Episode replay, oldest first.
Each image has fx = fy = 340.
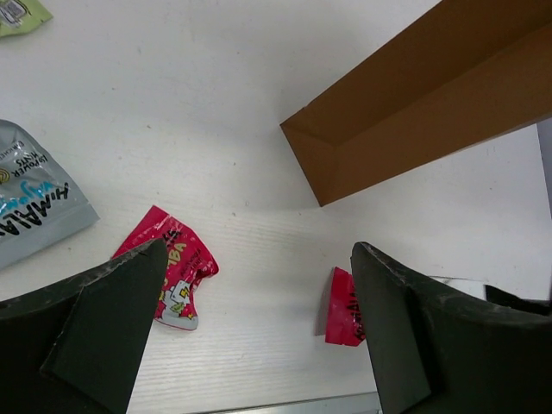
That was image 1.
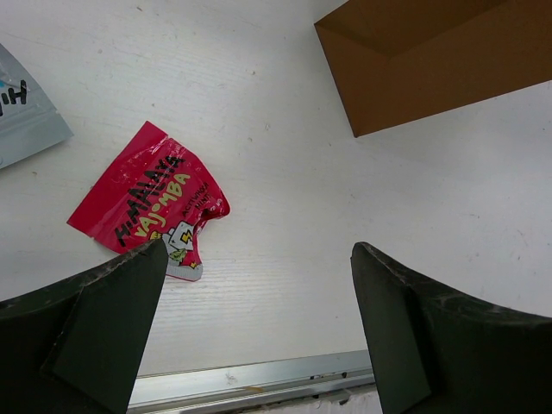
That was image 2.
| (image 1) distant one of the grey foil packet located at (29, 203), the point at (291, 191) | the point at (291, 191) |
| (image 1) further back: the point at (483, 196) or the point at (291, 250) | the point at (483, 196) |
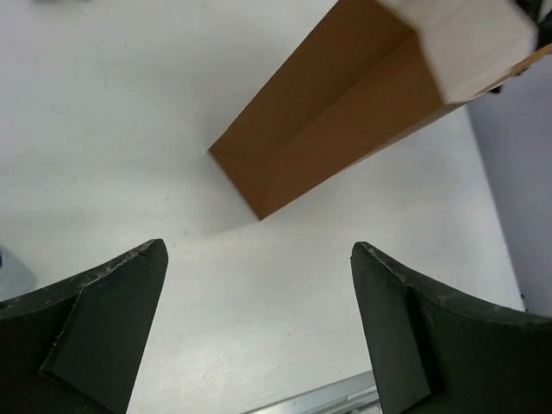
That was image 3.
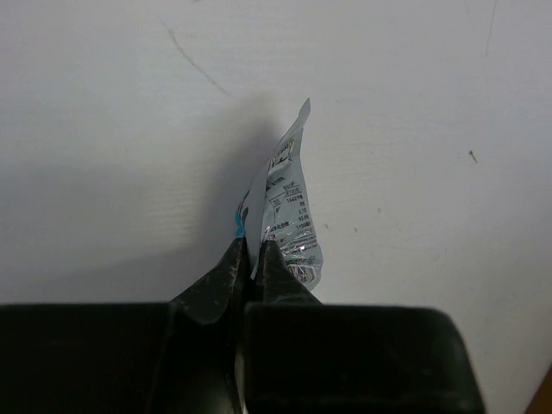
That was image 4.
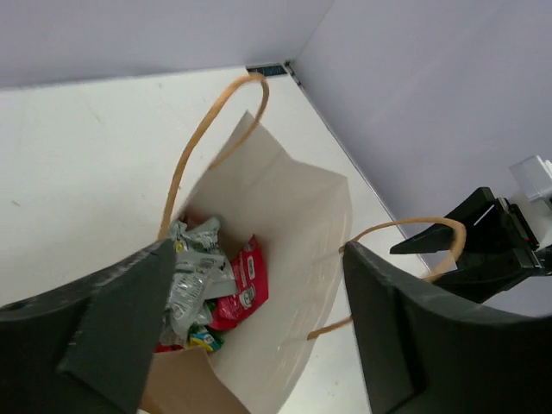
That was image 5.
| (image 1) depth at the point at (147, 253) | 0.129 m |
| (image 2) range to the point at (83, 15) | 0.222 m |
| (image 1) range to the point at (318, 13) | 0.469 m |
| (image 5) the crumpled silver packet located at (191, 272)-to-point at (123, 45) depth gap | 0.142 m |
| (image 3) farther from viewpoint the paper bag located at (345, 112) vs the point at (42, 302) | the paper bag located at (345, 112) |
